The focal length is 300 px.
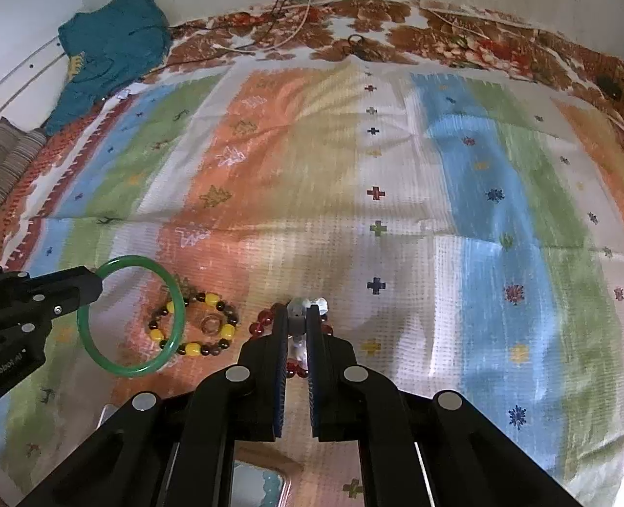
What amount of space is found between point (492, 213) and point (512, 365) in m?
0.16

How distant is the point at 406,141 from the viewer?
35.9 centimetres

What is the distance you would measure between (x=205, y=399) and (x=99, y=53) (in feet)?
3.35

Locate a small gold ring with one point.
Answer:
[212, 324]

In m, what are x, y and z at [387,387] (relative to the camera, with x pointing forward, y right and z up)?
(0.074, 0.021, -0.036)

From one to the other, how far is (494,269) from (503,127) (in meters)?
0.27

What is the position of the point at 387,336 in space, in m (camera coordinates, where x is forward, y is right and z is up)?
(0.235, 0.062, -0.068)

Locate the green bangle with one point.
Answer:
[133,370]

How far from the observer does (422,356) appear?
0.732 feet

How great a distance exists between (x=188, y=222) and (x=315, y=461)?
27.2 centimetres

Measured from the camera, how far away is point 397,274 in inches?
10.35

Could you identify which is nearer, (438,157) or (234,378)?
(234,378)

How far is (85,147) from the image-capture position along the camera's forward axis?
47.0cm

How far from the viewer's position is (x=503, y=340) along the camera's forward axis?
220 mm

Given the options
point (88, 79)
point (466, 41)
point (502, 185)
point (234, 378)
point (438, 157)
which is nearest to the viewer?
point (234, 378)

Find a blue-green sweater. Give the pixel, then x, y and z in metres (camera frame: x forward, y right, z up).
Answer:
[117,43], at (0.592, -0.582, 0.630)

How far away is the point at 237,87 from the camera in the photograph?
480mm

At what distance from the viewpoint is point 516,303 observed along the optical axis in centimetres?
23.4

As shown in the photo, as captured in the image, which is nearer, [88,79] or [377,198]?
[377,198]

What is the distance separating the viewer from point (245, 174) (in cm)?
35.6
